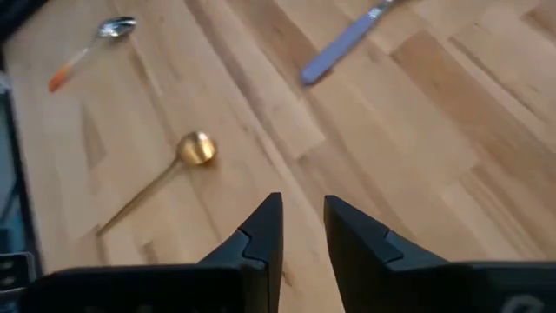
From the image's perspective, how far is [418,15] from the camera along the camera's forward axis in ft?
0.822

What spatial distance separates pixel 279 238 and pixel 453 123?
0.663ft

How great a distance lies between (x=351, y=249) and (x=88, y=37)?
49.8 cm

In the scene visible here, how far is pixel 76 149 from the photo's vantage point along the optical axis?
36.2 centimetres

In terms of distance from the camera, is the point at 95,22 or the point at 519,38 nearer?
the point at 519,38

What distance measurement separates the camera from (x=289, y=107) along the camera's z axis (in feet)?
0.892

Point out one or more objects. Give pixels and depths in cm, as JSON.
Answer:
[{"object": "gold spoon", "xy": [195, 149], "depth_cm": 29.3}]

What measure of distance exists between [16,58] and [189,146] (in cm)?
41.6

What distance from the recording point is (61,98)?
1.308 ft

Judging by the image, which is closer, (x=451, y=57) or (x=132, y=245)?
(x=451, y=57)

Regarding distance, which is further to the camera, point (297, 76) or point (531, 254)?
point (297, 76)

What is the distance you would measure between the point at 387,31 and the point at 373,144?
0.108 m

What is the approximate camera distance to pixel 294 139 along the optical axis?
0.263m

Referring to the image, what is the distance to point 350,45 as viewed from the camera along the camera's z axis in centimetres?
26.2

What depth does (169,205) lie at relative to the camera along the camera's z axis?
0.292 m

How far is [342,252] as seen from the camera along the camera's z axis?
0.268ft

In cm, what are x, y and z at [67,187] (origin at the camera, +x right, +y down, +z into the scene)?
(-27.3, 3.9, 35.0)

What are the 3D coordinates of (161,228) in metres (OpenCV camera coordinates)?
(-0.126, 0.074, 0.288)
